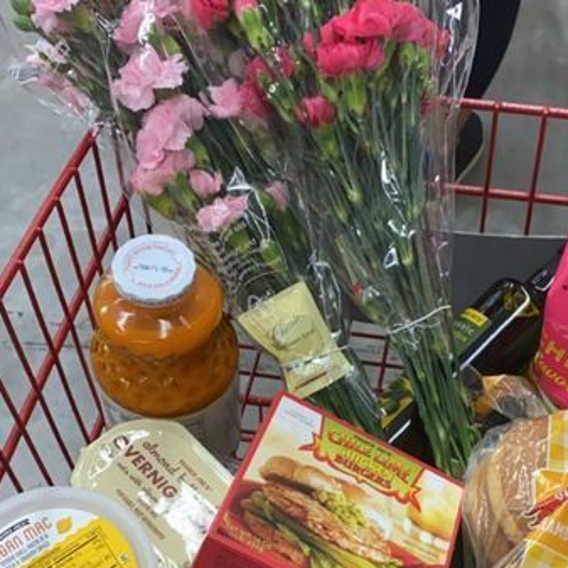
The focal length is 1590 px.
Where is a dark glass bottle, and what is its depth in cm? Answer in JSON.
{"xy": [477, 349], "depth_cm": 108.0}
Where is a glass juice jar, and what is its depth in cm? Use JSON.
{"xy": [166, 342], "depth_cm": 98.2}
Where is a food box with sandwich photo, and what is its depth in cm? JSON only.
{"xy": [331, 541], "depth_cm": 90.9}
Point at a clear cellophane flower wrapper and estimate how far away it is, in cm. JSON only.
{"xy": [216, 122], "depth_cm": 100.4}
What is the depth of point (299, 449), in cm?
93.5
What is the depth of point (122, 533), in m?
0.947
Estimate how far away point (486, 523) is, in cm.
96.3
